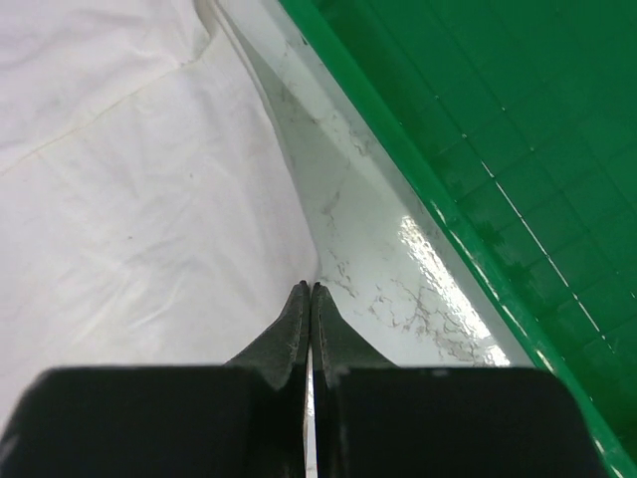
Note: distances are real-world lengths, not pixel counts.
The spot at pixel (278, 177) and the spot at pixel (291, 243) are 0.041 metres apart.
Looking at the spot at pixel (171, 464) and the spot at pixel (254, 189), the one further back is the spot at pixel (254, 189).
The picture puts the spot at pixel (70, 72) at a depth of 0.253 metres.
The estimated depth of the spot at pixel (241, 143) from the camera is 0.241 metres.
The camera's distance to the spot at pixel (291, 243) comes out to 0.242 metres.
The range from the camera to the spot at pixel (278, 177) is 0.240 metres.
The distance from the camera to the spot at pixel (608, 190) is 0.214 metres.
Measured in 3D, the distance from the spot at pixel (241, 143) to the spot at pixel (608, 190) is 0.213 metres.
